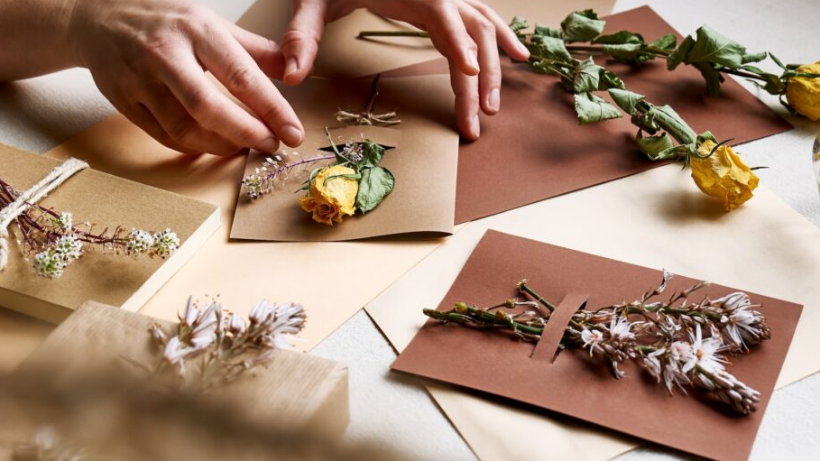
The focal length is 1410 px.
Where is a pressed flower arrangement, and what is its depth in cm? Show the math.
Pixel: (328, 179)
Edge pixels: (242, 180), (394, 179)
Size in the image = sqrt((394 - 242)^2 + (180 - 179)^2) = 152 px
Real size ≈ 9.0 cm
Distance = focal length * real size / size in the image = 1410 * 9.0 / 152 = 83.5 cm
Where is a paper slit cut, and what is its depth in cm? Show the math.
Pixel: (557, 327)
Edge pixels: (538, 359), (577, 292)
Size in the image = sqrt((577 - 538)^2 + (359 - 292)^2) = 78 px
Real size ≈ 4.1 cm
Distance = focal length * real size / size in the image = 1410 * 4.1 / 78 = 74.1 cm
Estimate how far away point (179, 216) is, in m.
0.790
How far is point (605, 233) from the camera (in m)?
0.822
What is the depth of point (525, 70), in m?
0.980
